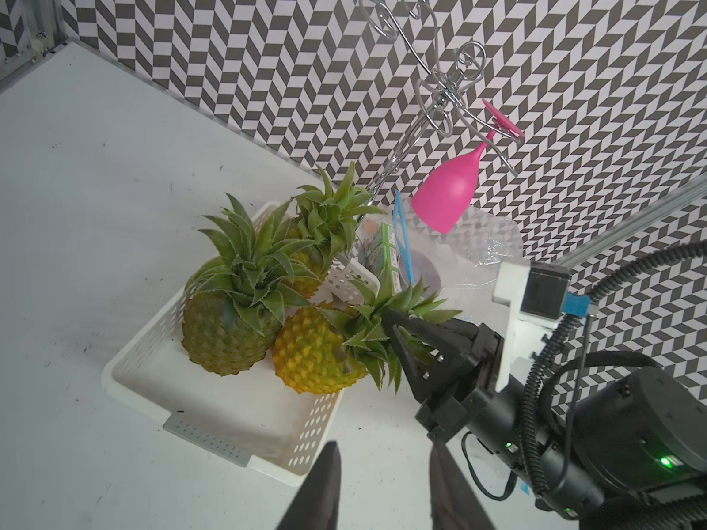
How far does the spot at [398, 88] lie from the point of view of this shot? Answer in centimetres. The spot at [398, 88] sits about 57.1 cm away.
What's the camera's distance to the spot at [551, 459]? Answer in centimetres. I'd say 19.9 cm.
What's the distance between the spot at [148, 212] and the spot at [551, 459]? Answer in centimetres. Looks like 54.3 cm.
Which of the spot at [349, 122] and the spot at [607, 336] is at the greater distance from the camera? The spot at [607, 336], I'd say.
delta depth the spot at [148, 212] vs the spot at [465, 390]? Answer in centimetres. About 23.5 cm further away.
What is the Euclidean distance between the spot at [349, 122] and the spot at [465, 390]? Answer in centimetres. Looks like 55.7 cm.
